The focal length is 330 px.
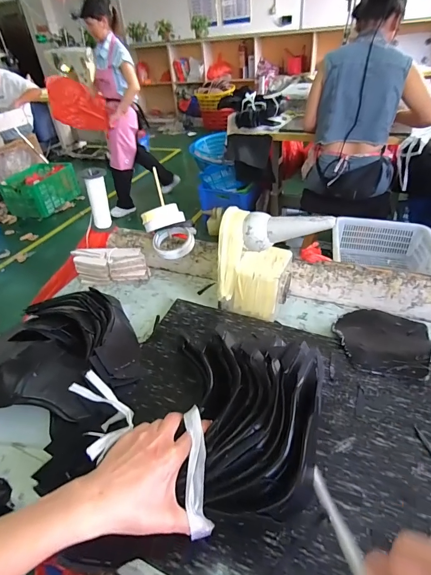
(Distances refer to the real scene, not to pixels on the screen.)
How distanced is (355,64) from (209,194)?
142.5 cm

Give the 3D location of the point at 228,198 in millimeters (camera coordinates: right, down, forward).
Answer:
(103, -682, 2554)

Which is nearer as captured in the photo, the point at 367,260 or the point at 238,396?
the point at 238,396

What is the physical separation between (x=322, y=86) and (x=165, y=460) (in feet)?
5.39

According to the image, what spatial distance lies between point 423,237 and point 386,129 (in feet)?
1.77

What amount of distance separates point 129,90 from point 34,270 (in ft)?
4.93

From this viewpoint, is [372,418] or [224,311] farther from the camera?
[224,311]

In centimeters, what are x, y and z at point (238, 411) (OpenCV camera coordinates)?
(2.7, 14.5, 38.8)

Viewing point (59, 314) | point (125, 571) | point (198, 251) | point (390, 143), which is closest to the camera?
point (125, 571)

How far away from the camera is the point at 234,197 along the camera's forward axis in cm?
254.0

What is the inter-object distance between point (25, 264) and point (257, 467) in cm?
261.3

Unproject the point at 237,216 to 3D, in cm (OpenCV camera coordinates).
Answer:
(4.1, -13.0, 60.6)

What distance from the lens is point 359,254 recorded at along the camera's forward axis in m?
1.40

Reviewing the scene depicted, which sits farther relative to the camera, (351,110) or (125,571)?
(351,110)

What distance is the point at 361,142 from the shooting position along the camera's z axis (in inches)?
59.54

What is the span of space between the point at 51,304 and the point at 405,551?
64.7cm

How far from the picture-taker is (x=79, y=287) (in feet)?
2.73

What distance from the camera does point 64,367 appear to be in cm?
54.2

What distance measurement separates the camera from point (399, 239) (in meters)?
1.36

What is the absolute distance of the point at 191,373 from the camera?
0.57 meters

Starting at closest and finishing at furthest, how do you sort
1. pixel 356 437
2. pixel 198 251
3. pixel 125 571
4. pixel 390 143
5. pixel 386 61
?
pixel 125 571, pixel 356 437, pixel 198 251, pixel 386 61, pixel 390 143

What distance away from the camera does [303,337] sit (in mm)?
610

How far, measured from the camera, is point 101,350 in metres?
0.56
